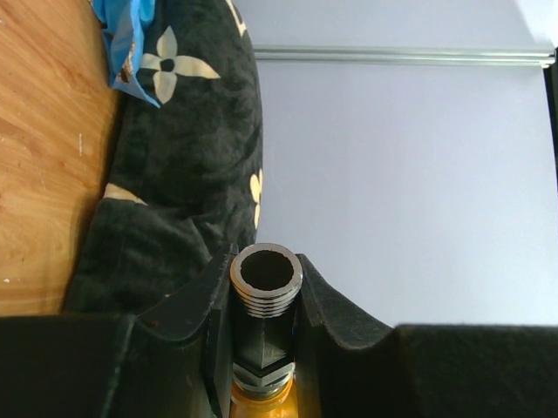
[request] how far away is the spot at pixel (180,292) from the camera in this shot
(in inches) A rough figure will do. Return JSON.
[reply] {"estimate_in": 4}
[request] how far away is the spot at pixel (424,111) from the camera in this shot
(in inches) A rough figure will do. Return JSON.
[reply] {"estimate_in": 37}
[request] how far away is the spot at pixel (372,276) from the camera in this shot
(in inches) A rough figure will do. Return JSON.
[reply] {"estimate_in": 34}
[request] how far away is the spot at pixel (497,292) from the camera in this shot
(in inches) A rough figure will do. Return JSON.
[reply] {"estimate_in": 34}
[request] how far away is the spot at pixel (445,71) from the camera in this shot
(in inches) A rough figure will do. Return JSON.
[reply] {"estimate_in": 38}
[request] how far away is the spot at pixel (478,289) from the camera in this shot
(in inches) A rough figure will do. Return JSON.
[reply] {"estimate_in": 34}
